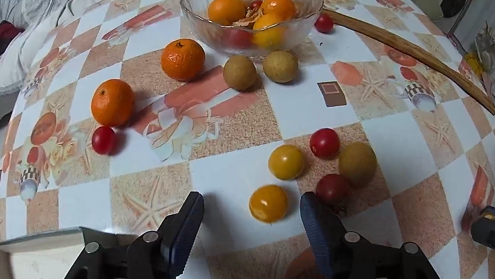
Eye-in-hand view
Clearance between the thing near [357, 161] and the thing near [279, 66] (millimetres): 67
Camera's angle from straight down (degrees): 25
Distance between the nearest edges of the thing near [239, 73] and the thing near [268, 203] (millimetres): 76
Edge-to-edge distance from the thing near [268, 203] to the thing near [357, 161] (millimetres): 36
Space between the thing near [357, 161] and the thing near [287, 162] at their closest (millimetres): 22
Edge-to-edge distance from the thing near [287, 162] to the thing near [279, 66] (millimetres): 56
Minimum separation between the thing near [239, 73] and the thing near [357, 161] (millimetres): 80
